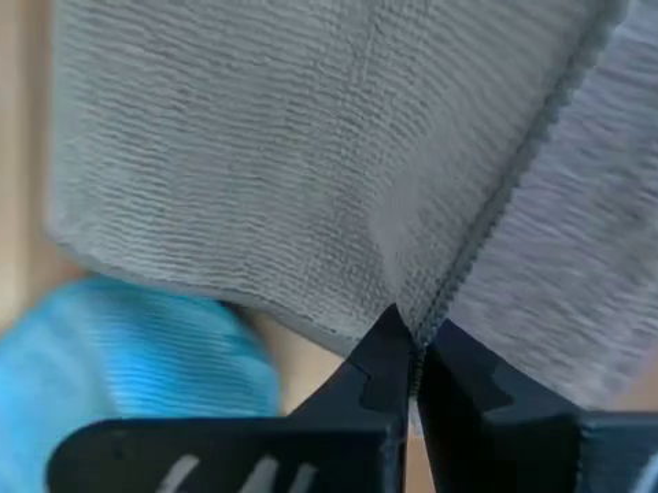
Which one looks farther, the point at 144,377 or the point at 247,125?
the point at 144,377

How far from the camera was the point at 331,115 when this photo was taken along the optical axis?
113 mm

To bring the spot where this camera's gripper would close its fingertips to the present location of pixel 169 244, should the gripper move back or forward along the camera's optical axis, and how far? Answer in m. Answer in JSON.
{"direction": "forward", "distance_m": 0.032}

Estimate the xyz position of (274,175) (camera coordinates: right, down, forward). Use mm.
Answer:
(-14, -19, 124)

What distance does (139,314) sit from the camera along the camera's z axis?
146mm

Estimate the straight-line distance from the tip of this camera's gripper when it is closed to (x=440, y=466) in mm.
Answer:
37

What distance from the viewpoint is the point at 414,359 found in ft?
0.28

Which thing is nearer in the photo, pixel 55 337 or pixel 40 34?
pixel 40 34

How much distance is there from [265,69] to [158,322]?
8.3 cm

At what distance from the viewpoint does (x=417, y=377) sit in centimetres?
8.8

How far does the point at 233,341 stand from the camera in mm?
136

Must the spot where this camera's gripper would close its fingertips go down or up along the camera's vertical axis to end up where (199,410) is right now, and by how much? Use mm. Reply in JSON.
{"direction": "down", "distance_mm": 31}

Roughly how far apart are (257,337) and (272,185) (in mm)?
47

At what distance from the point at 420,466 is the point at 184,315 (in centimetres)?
8.4

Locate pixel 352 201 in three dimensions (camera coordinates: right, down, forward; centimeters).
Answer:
(0.7, -1.2, 11.9)

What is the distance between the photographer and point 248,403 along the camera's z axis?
13.5 cm

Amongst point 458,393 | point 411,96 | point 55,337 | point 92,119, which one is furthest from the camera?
point 55,337

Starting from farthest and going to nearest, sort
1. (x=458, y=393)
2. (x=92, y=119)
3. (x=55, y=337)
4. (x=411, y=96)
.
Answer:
1. (x=55, y=337)
2. (x=92, y=119)
3. (x=411, y=96)
4. (x=458, y=393)

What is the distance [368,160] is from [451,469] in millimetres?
74

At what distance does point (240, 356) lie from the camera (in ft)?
0.44

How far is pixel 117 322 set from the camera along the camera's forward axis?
149 mm

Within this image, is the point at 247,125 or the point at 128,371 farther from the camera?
the point at 128,371

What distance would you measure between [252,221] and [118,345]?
62 mm

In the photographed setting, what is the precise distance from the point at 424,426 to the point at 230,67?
0.317ft

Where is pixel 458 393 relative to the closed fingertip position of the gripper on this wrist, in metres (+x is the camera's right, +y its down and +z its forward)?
(-0.001, 0.003, -0.043)

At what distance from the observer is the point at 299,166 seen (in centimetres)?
12.1

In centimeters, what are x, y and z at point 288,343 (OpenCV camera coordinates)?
(-1.2, 2.9, 13.4)
